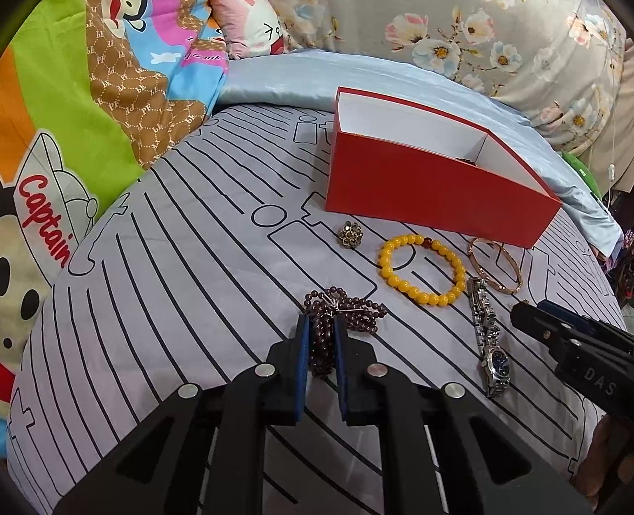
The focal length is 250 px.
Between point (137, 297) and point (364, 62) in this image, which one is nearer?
point (137, 297)

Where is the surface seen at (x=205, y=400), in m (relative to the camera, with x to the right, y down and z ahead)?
(-0.034, 0.044, 0.063)

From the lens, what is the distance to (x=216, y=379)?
4.19 inches

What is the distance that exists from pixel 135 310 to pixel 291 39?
1.204 metres

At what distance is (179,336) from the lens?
0.117 meters

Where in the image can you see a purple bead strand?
(349,312)

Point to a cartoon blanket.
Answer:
(53, 153)

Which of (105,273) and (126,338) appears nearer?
(126,338)

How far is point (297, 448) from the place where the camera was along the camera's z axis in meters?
0.090

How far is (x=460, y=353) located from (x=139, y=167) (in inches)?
15.30

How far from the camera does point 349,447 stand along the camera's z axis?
0.092 metres

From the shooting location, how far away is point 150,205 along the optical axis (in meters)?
0.177

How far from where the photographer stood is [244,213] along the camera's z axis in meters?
0.183

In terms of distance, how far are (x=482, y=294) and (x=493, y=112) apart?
3.341 feet

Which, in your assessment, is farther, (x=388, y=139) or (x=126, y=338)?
(x=388, y=139)

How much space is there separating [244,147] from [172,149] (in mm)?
93

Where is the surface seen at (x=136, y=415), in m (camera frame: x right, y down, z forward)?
(-0.091, 0.079, 0.083)

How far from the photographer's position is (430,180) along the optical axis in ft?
0.531

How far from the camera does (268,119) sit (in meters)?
0.318

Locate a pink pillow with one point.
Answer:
[250, 26]
